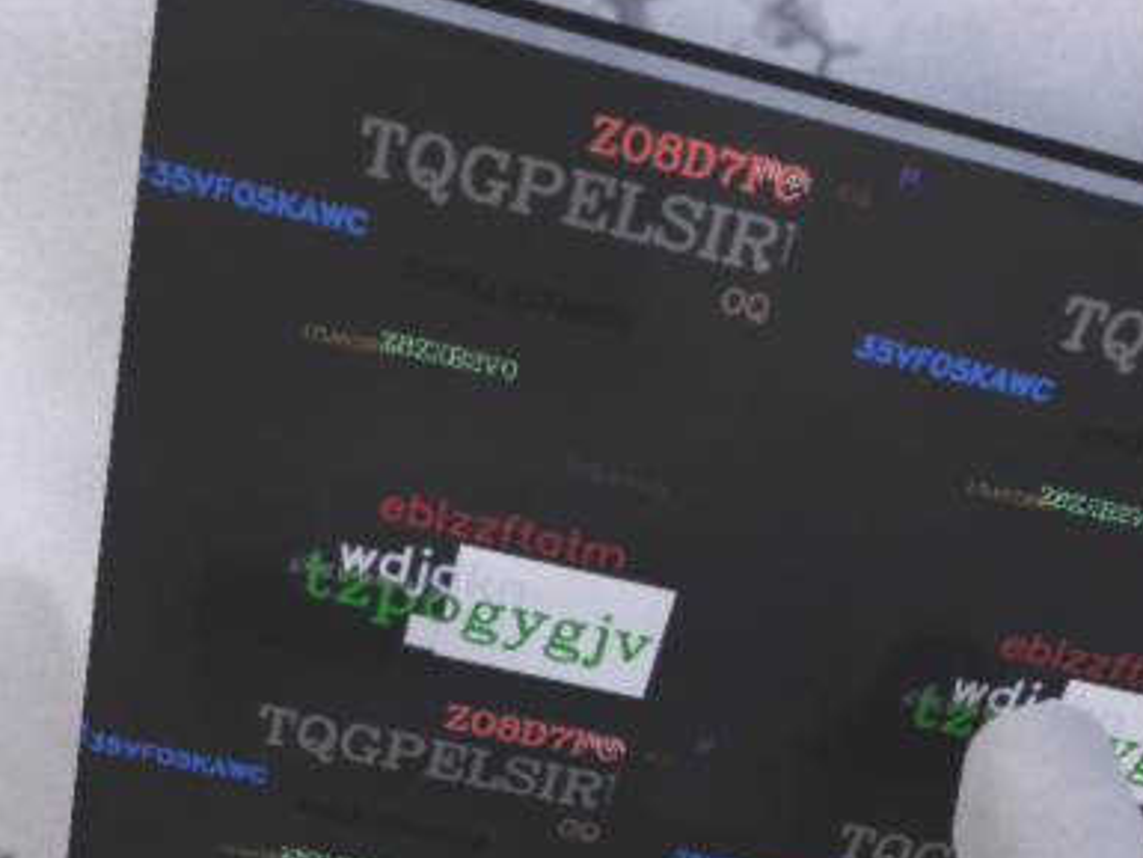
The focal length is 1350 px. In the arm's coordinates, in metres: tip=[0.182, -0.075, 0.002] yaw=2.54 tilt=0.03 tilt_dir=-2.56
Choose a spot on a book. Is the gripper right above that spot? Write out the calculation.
Book: at (663, 568)
Spot straight below the gripper: (495, 638)
Gap right in the image ≈ 0.018 m
Gap up in the image ≈ 0.010 m
Image right, in the arm's axes = (cos(yaw), sin(yaw)) = (cos(2.54), sin(2.54)) = (-0.824, 0.566)
Image up, in the arm's axes = (-sin(yaw), cos(yaw)) = (-0.566, -0.824)
Move = gap right × image right + gap up × image up = 0.018 × (-0.824, 0.566) + 0.010 × (-0.566, -0.824) = (-0.020, 0.002) m
Goal = tip + move = (0.182, -0.075) + (-0.020, 0.002) = (0.162, -0.073) m
Length of the move = √((-0.020)² + 0.002²) = 0.02010 m
Lined up (within 0.02 m)? 0.02010 ≥ 0.02, so no
